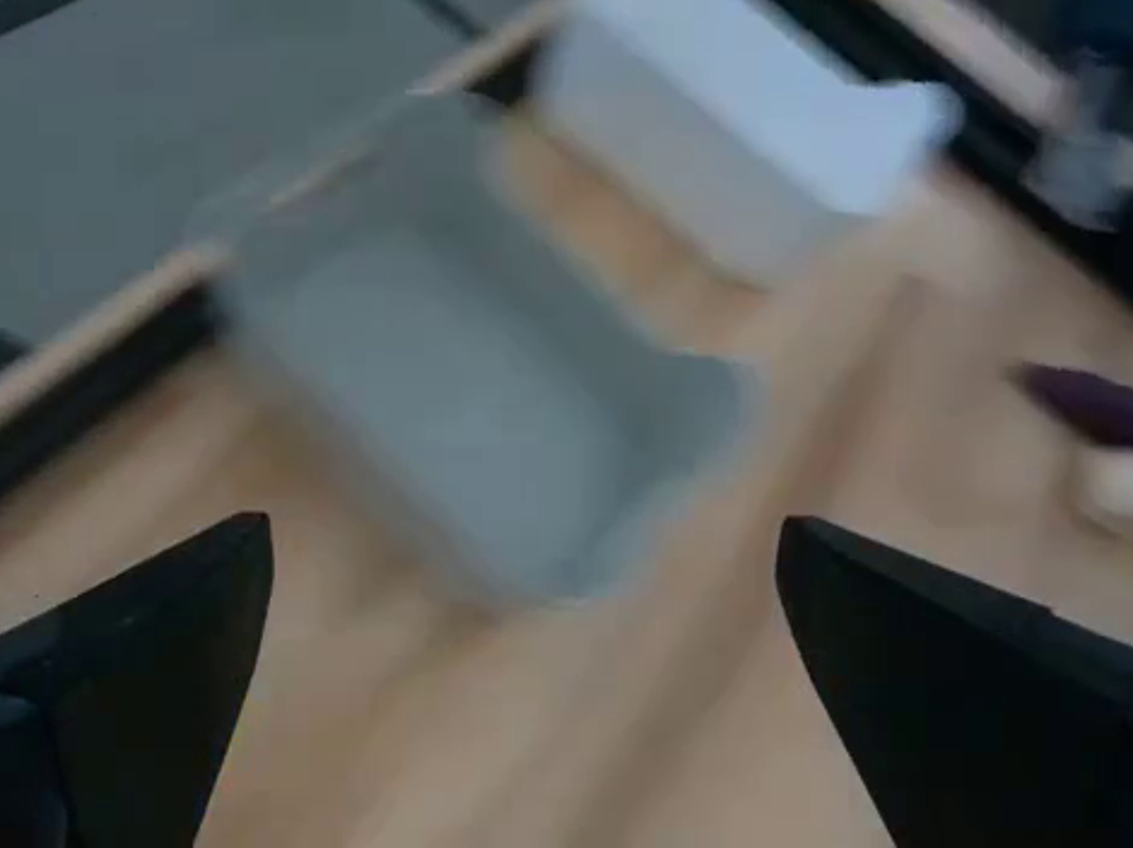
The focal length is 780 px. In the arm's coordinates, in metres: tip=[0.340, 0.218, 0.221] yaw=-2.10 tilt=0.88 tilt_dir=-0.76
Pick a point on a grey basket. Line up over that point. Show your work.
Grey basket: pixel (464, 427)
Where the gripper would land: (350, 741)
Offset right in the image ≈ 0.041 m
Offset up in the image ≈ 0.134 m
Image right, in the arm's axes = (cos(yaw), sin(yaw)) = (cos(-2.10), sin(-2.10)) = (-0.505, -0.863)
Image up, in the arm's axes = (-sin(yaw), cos(yaw)) = (0.863, -0.505)
Move = offset right · image right + offset up · image up = 0.041 · (-0.505, -0.863) + 0.134 · (0.863, -0.505) = (0.095, -0.103) m
Goal = tip + move = (0.340, 0.218) + (0.095, -0.103) = (0.435, 0.115) m
Length of the move = √(0.095² + (-0.103)²) = 0.140 m
Lined up before moving (within 0.02 m)? 0.140 ≥ 0.02, so no
